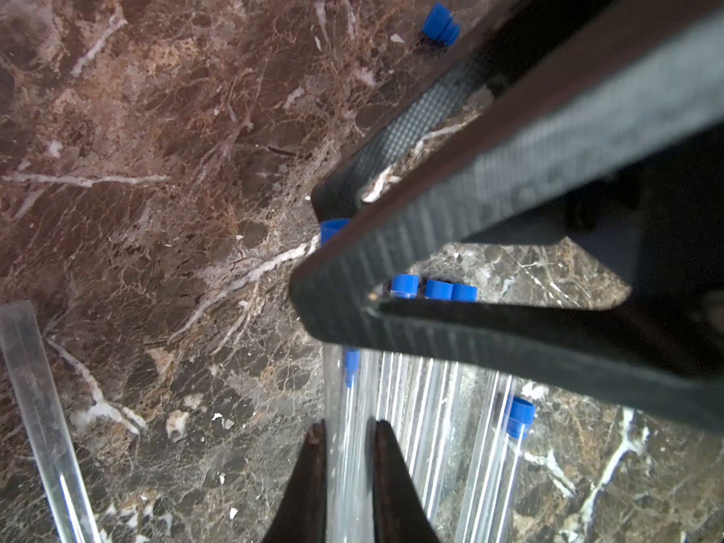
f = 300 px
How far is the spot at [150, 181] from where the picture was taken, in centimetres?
16.8

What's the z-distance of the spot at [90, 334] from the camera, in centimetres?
16.3

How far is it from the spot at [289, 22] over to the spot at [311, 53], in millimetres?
21

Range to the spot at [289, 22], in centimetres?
18.0

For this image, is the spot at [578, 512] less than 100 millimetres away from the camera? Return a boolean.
False

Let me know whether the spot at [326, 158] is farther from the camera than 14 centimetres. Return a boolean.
True

